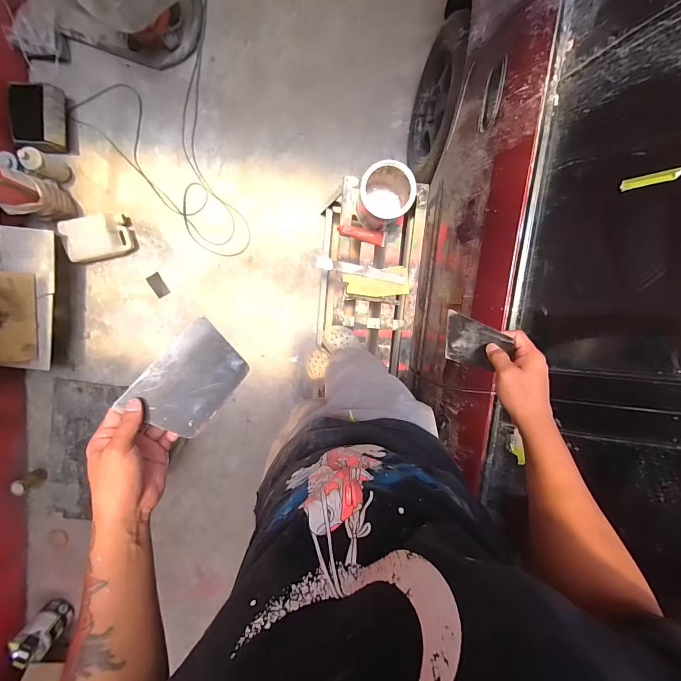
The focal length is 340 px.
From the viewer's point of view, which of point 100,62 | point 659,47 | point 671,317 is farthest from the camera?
point 100,62

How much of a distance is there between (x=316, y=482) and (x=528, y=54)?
40.10 inches

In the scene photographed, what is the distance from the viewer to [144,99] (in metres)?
1.55

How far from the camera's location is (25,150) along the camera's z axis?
53.62 inches

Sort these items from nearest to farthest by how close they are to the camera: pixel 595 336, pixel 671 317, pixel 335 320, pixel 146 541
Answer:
pixel 146 541, pixel 671 317, pixel 595 336, pixel 335 320

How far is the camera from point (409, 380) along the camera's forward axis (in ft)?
4.13

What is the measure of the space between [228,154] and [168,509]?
176.6 centimetres

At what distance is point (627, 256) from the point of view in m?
0.81

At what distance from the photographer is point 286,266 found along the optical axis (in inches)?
65.64

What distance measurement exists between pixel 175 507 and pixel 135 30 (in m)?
2.08

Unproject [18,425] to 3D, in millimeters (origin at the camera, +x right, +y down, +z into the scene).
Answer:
(-1493, 395, 1576)

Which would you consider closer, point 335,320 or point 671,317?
point 671,317

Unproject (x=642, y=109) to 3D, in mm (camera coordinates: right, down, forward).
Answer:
(547, -418, 616)

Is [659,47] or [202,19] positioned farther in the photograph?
[202,19]

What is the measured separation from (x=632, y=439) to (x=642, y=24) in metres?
0.76

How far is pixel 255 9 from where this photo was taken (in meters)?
1.51

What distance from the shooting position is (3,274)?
1.38 m

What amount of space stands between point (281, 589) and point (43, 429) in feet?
6.66

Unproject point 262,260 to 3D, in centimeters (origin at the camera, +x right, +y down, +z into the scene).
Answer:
(-38.2, -39.3, 167.5)

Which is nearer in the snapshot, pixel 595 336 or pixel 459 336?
pixel 459 336

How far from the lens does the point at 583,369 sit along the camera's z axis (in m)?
0.71

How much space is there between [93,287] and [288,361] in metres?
0.99

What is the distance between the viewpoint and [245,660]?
192mm
